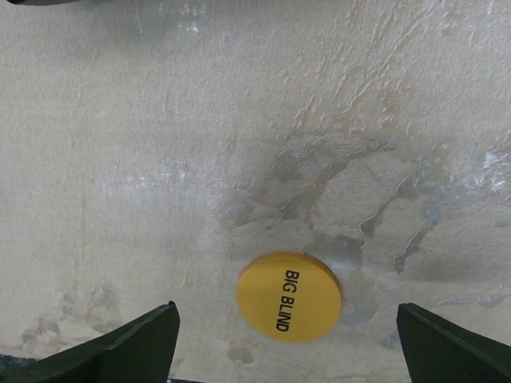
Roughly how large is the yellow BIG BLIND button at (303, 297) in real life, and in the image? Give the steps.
Actual size ≈ 4.7 cm
Endpoints: (236, 297), (341, 297)
Apparent size = 341 - 236 = 105 px
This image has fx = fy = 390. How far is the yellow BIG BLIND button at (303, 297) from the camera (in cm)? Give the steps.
Distance from the camera = focal length × actual size / apparent size = 390 × 4.7 / 105 = 17.5 cm
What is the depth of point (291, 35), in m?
0.132
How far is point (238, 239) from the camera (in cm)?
17.0
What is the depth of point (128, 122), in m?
0.154
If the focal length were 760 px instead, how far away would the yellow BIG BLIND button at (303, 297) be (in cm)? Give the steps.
Distance from the camera = focal length × actual size / apparent size = 760 × 4.7 / 105 = 34.0 cm
